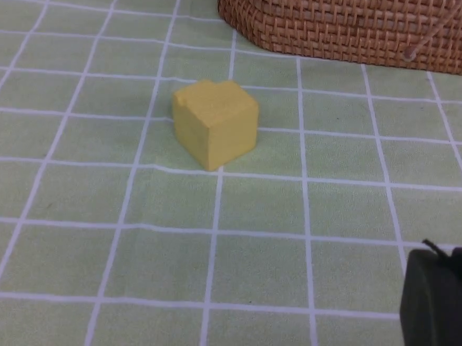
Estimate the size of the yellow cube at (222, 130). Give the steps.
Physical size ≈ 4.7 cm
Endpoints: (196, 83), (237, 157)
Size in pixels = sqrt((237 - 196)^2 + (157 - 83)^2) = 85 px
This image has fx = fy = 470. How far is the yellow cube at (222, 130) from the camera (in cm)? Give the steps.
Depth = focal length * physical size / size in pixels = 470 * 4.7 / 85 = 26.0 cm
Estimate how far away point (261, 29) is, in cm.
33.4
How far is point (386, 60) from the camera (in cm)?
34.0
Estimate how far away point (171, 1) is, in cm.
37.9
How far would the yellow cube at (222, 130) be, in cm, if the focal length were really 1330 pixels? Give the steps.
Depth = focal length * physical size / size in pixels = 1330 * 4.7 / 85 = 73.5 cm
